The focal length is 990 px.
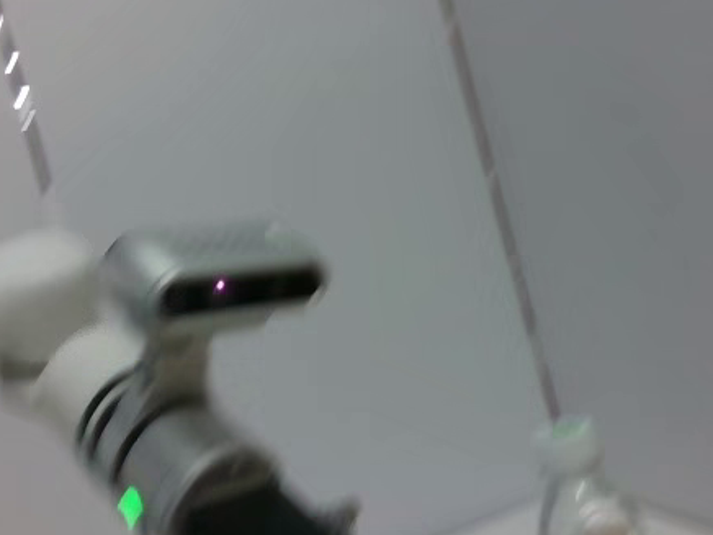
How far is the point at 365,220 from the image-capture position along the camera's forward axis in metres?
0.932

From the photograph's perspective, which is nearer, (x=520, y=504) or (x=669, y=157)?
(x=669, y=157)

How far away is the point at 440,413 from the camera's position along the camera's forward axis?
37.20 inches

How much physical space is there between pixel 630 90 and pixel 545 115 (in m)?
0.124

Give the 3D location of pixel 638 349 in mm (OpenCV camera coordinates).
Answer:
(235, 68, 823)

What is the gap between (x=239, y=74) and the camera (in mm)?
902

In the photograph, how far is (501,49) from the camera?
897mm

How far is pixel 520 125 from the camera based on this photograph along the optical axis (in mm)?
897

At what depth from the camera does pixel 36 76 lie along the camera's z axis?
842 mm

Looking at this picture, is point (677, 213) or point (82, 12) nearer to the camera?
point (677, 213)

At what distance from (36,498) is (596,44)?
581 mm

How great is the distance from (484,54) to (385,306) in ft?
0.840

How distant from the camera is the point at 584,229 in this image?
84.9 cm

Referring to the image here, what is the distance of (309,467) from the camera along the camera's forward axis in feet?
2.971

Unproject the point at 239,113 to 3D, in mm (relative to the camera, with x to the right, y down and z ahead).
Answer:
(-106, -140, 900)

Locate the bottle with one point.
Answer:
(591,526)

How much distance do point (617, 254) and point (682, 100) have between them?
0.545 ft
